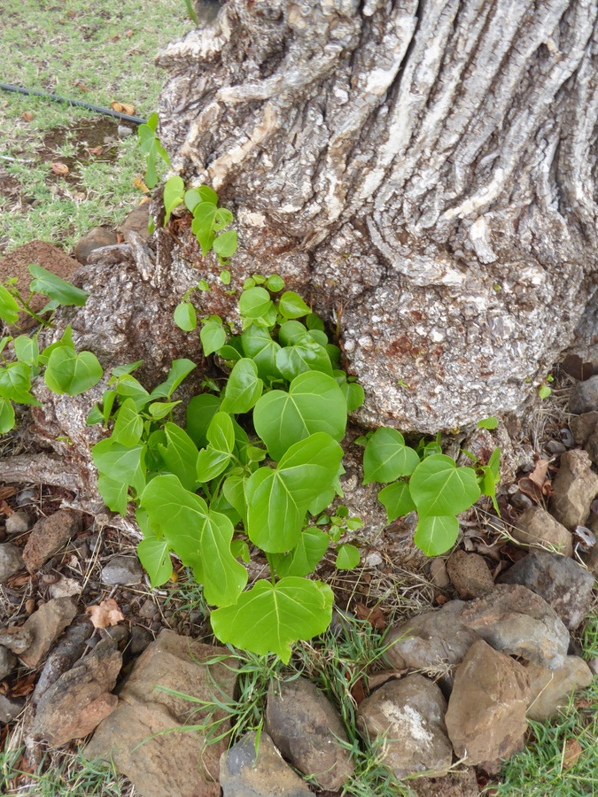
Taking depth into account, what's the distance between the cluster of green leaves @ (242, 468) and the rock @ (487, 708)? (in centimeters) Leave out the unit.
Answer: 40.0
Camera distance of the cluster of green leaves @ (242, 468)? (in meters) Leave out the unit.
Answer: 0.749
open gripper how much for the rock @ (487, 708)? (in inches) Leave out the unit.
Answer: 3.6
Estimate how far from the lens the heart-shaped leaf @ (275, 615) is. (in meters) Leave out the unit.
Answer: 0.701
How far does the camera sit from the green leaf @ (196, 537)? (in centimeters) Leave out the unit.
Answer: 71.3
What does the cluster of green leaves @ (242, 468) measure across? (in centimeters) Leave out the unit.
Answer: 26.7
